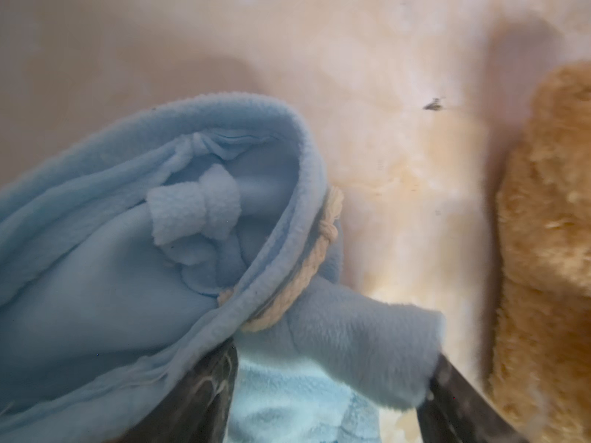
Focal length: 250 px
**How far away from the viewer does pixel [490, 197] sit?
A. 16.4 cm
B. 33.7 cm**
A.

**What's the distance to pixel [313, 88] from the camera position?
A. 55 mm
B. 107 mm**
B.

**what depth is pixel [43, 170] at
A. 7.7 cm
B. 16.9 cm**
A.

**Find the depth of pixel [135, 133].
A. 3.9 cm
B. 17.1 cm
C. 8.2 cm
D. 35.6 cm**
C.

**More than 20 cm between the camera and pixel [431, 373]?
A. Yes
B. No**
B.

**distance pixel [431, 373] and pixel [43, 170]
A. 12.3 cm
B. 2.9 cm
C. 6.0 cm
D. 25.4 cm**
A.

